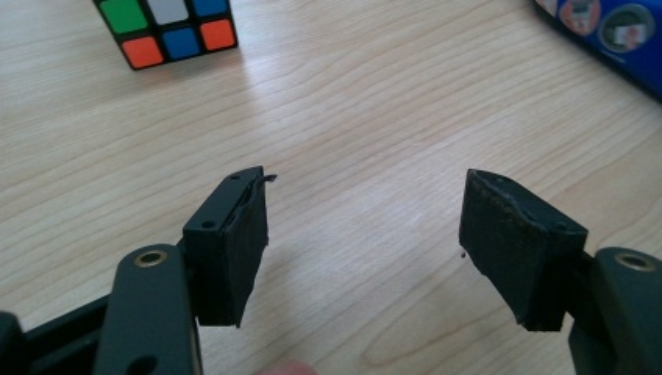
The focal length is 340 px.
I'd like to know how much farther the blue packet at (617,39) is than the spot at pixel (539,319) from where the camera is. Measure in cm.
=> 9.1
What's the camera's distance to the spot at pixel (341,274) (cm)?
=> 11.5
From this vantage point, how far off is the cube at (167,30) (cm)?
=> 16.0
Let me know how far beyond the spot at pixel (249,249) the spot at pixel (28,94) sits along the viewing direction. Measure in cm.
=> 7.8
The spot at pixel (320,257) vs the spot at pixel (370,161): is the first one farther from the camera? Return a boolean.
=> false
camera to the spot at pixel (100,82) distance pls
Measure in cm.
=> 16.6
